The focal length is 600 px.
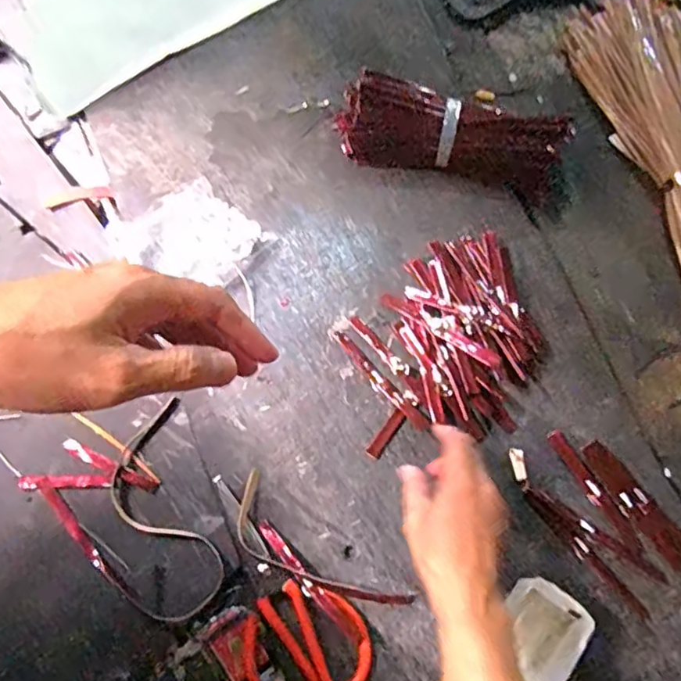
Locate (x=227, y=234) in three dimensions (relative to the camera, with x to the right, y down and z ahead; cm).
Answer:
(-12.2, -11.3, 66.7)

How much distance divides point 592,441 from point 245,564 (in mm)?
366

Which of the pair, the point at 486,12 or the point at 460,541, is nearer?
the point at 460,541

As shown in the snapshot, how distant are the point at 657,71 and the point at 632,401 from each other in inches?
16.40

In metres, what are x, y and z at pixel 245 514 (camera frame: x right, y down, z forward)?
(-0.091, 0.166, 0.561)

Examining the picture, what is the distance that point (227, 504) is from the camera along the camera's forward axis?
0.562m

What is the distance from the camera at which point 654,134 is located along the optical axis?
0.736 meters

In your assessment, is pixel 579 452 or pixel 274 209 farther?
pixel 274 209

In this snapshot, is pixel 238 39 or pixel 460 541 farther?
pixel 238 39

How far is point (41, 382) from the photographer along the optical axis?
0.810 feet

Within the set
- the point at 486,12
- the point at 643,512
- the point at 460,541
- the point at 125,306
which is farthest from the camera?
the point at 486,12

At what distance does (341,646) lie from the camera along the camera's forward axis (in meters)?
0.526

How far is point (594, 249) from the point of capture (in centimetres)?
68.3

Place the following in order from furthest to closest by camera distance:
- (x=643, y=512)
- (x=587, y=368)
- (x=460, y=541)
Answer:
(x=587, y=368) > (x=643, y=512) > (x=460, y=541)

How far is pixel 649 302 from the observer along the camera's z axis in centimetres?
66.2

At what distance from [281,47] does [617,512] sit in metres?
0.637

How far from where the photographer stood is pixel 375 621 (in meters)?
0.533

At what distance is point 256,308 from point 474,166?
0.291m

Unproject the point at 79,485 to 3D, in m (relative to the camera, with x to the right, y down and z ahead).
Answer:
(-0.258, 0.144, 0.587)

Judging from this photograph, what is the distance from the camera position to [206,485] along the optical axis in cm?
59.2

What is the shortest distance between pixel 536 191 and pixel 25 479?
24.39 inches

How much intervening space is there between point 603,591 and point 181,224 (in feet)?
1.842

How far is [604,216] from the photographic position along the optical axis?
2.265 ft
